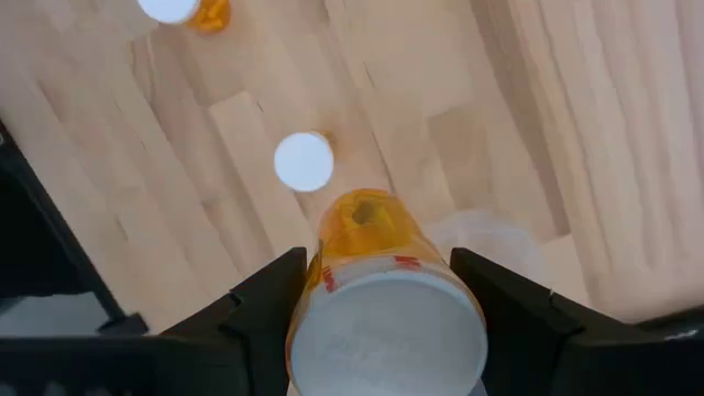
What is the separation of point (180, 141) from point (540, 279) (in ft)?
1.232

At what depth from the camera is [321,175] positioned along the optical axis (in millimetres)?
242

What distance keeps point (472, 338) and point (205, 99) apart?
322 mm

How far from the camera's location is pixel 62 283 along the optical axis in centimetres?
36.6

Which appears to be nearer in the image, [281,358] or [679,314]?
[281,358]

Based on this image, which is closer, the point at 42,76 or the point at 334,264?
the point at 334,264

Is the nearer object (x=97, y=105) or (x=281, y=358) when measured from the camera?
(x=281, y=358)

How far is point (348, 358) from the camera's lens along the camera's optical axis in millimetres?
78

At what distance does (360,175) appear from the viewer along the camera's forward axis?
0.335 meters

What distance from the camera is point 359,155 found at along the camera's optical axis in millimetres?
330

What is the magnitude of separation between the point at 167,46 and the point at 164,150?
0.312 ft

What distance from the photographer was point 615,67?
0.290 metres

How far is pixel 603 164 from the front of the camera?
311mm

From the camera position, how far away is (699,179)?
30.5 centimetres

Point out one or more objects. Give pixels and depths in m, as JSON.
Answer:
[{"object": "white cap", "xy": [387, 329], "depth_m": 0.077}]

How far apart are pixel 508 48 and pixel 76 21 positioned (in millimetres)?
389

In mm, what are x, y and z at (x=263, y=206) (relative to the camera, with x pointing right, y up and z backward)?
(-85, -6, -351)

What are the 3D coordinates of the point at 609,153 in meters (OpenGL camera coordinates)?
(0.227, 0.041, -0.308)
